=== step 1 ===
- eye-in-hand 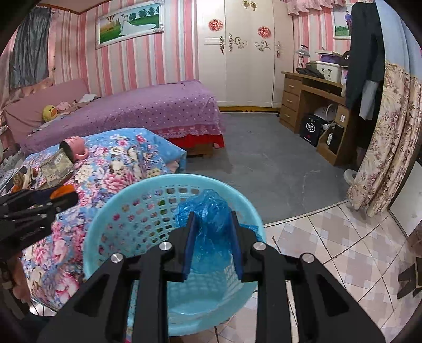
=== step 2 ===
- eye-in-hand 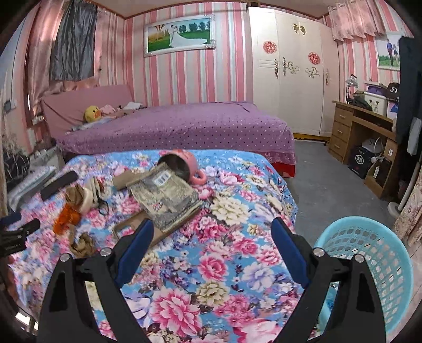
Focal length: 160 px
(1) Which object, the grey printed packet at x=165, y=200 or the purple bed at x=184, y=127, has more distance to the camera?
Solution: the purple bed
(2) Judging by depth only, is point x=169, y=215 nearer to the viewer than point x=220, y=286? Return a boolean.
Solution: false
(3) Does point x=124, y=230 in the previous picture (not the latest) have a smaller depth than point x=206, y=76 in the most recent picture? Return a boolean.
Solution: true
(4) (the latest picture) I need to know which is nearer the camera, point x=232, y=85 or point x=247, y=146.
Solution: point x=247, y=146
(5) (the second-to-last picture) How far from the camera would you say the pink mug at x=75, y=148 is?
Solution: 0.339 metres
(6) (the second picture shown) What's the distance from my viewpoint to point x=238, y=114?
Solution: 1.233 metres
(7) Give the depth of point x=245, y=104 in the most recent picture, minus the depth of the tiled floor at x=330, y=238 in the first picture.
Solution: 1.307 metres
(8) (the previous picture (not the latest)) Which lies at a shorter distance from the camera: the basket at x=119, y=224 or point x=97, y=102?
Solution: the basket at x=119, y=224
